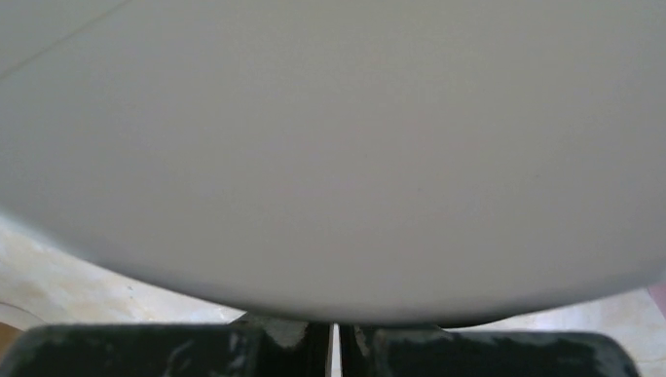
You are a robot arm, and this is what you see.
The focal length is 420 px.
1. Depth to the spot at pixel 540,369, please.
about 1.2 in
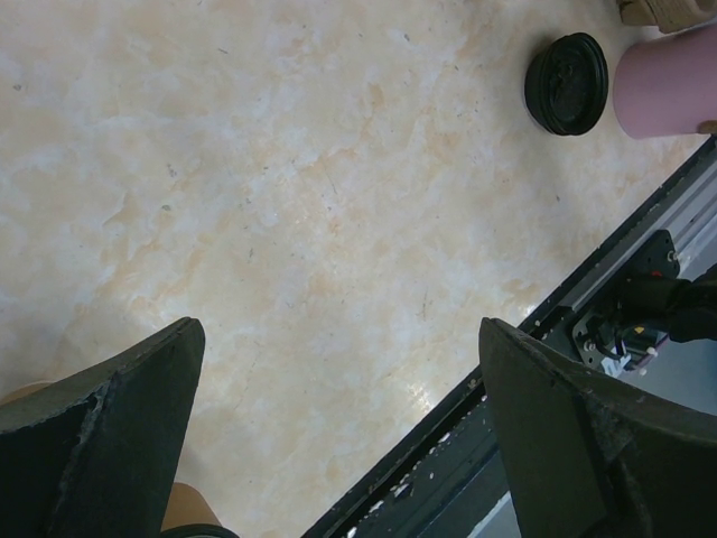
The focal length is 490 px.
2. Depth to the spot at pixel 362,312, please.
about 16.5 in
